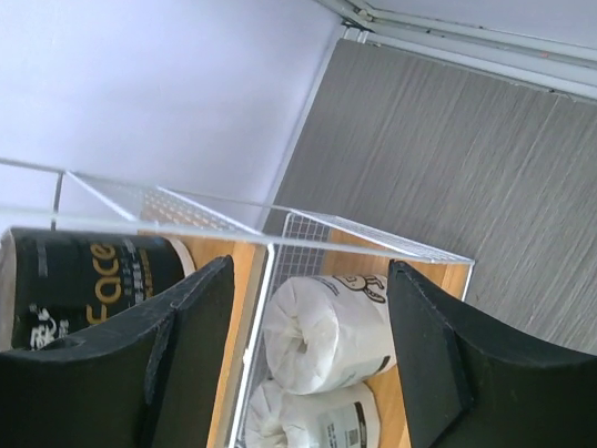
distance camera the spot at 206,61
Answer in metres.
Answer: Close to 0.546 m.
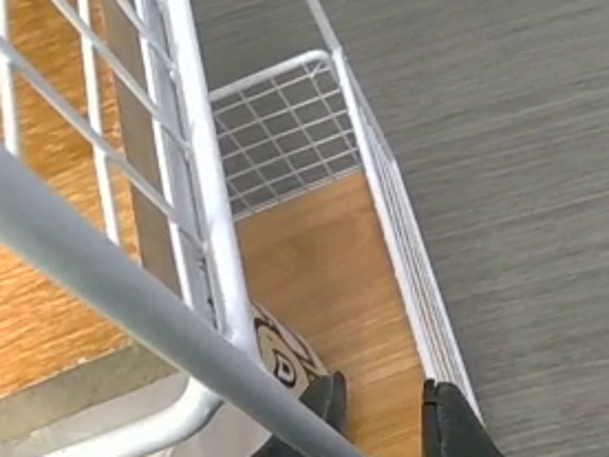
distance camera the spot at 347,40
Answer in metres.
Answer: Close to 0.426 m.
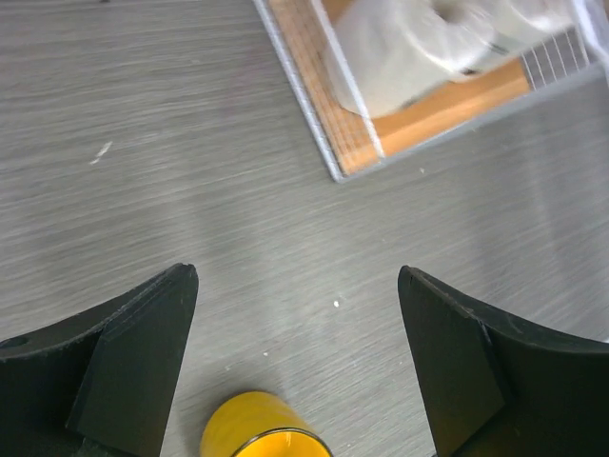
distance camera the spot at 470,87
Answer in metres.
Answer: Close to 0.424 m.
